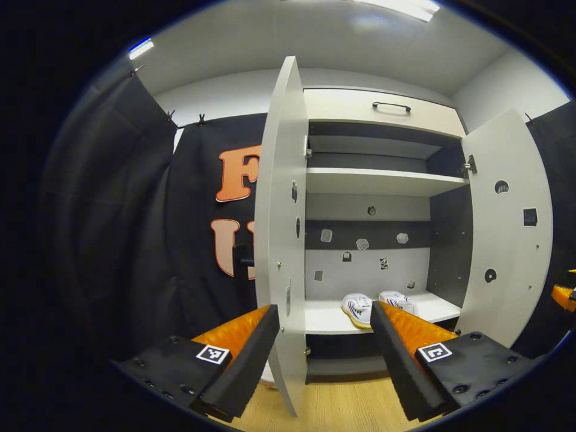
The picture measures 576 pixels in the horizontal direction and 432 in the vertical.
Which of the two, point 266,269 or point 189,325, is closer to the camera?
point 266,269

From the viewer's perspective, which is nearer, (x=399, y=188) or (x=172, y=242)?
(x=399, y=188)

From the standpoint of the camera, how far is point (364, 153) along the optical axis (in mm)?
658

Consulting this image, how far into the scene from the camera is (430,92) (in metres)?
0.92

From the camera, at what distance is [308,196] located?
0.71 m

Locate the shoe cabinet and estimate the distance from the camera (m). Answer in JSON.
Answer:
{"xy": [381, 181], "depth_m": 0.494}

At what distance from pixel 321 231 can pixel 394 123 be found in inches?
19.03

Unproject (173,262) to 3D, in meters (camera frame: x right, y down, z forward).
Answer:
(-0.568, 0.246, 0.793)

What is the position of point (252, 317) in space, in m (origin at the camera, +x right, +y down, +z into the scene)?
(-0.029, 0.083, 0.121)

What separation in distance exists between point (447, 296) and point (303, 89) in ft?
3.02

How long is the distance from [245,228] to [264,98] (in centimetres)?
91.2

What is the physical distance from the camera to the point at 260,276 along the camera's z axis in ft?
0.55

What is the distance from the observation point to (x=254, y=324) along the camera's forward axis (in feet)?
0.37

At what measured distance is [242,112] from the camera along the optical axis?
100.1 centimetres

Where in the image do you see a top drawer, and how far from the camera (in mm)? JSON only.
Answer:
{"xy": [390, 107], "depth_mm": 419}

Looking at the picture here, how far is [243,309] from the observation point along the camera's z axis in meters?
0.83

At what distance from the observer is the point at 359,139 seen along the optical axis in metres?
0.55

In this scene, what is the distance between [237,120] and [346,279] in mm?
1071

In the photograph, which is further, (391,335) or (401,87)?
(401,87)
